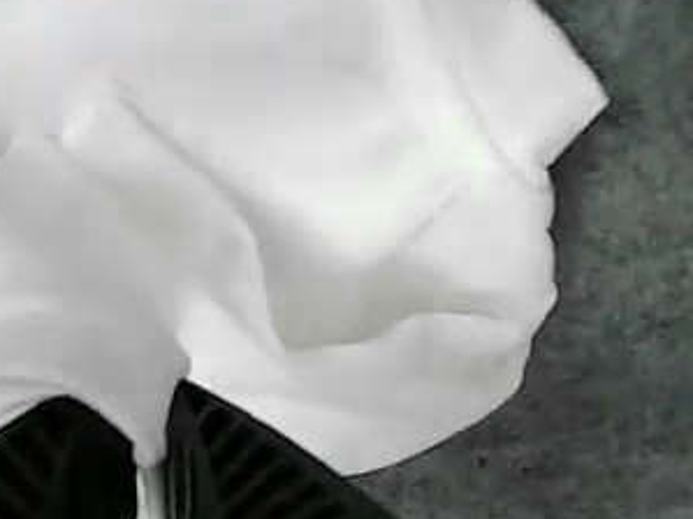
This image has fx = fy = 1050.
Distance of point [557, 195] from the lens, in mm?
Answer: Roughly 222 mm
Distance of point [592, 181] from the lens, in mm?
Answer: Roughly 222 mm
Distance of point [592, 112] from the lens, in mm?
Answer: Roughly 199 mm
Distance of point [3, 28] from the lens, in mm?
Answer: Roughly 173 mm
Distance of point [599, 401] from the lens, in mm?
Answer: Roughly 240 mm
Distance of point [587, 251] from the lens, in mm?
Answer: Roughly 227 mm
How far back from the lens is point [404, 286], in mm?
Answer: Roughly 194 mm
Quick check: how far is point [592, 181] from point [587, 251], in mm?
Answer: Roughly 15 mm
